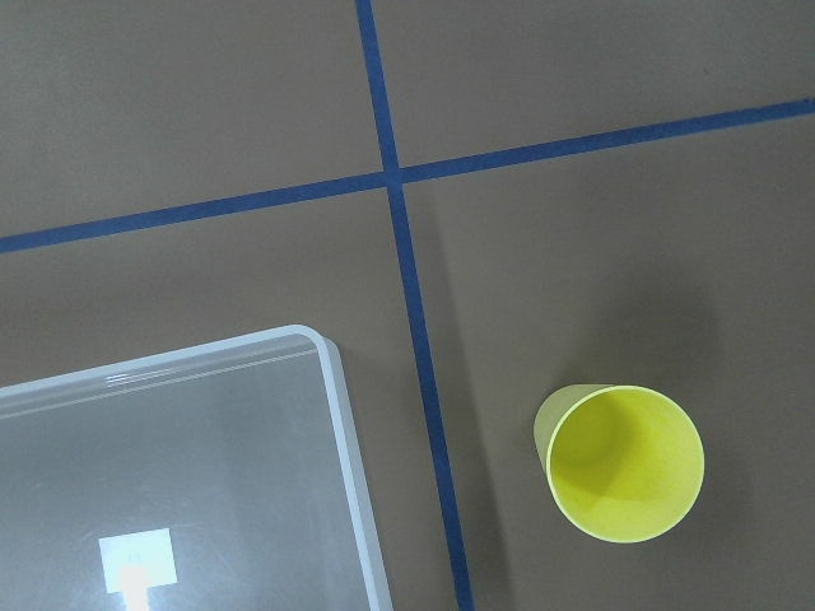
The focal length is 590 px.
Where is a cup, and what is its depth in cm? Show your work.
Location: (620, 452)
Opposite edges: (618, 386), (618, 541)
Size in the image = 541 - 386 = 155 px
Physical size ≈ 8.6 cm
Depth = focal length × physical size / size in the image = 590 × 8.6 / 155 = 32.7 cm
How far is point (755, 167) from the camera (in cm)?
36.5
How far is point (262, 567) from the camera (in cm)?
36.5
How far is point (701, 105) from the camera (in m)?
0.37
